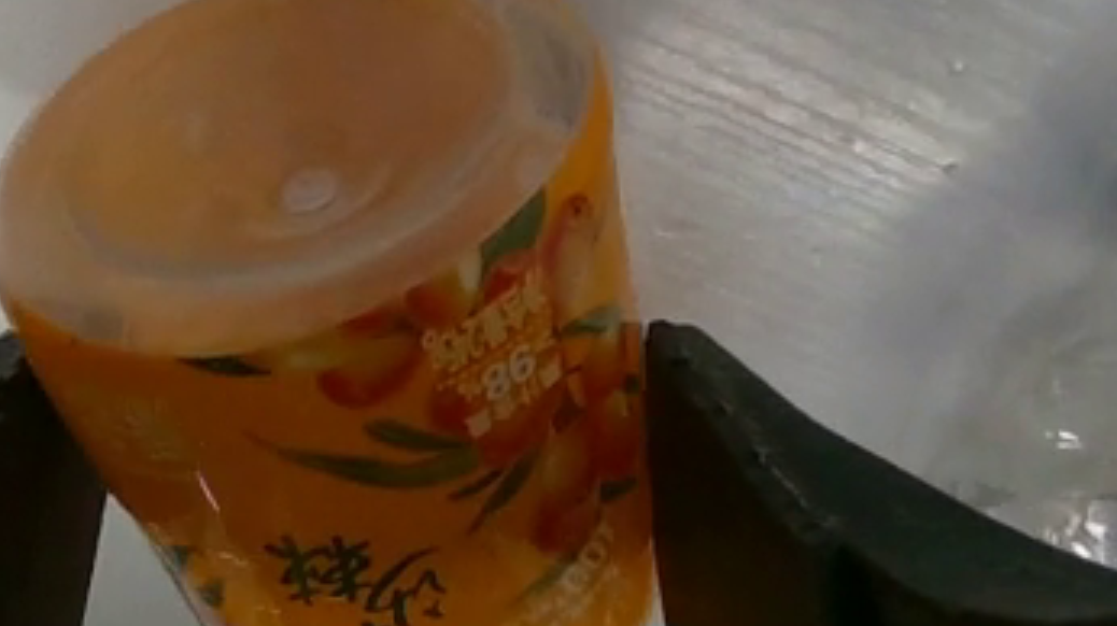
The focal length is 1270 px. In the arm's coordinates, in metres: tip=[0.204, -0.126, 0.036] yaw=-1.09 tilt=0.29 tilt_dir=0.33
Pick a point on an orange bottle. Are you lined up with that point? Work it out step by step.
Orange bottle: at (308, 246)
Going straight down, the gripper lands at: (381, 337)
Gap right in the picture ≈ -0.006 m
Gap up in the picture ≈ 0.032 m
Picture right, in the arm's axes = (cos(yaw), sin(yaw)) = (cos(-1.09), sin(-1.09)) = (0.462, -0.887)
Picture up, in the arm's axes = (-sin(yaw), cos(yaw)) = (0.887, 0.462)
Move = gap right * picture right + gap up * picture up = -0.006 * (0.462, -0.887) + 0.032 * (0.887, 0.462) = (0.026, 0.020) m
New position = tip + move = (0.204, -0.126) + (0.026, 0.020) = (0.230, -0.106) m
Length of the move = sqrt(0.026^2 + 0.020^2) = 0.033 m
Lined up (within 0.02 m)? 0.033 >= 0.02, so no
